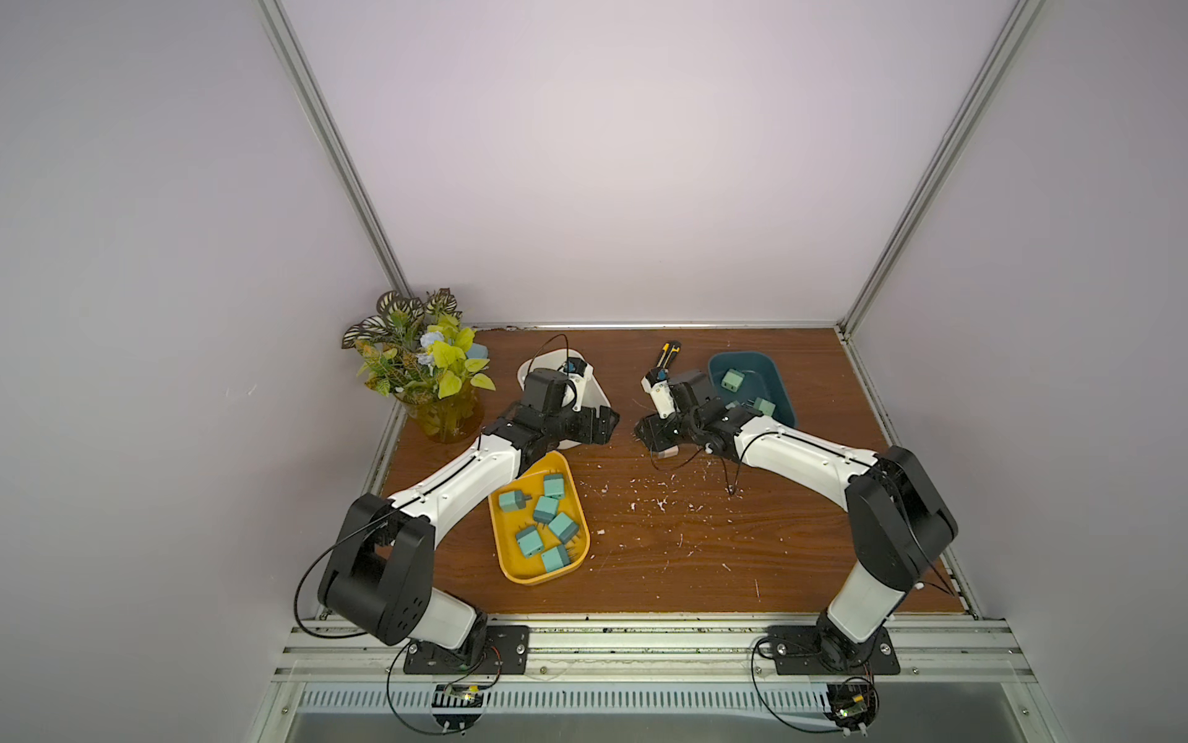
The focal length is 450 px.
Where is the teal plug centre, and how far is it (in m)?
(546, 508), 0.887 m
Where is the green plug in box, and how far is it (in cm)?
(733, 379), 108.7 cm
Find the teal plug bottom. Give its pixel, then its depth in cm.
(563, 527), 85.4 cm
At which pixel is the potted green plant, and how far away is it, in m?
(421, 353), 0.849 m
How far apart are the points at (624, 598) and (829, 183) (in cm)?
95.5
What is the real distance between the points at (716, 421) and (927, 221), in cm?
72.1
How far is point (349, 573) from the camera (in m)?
0.44
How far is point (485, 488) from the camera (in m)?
0.56
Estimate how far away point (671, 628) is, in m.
0.78
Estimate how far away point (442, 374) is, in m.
0.82
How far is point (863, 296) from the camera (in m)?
1.15
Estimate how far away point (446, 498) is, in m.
0.49
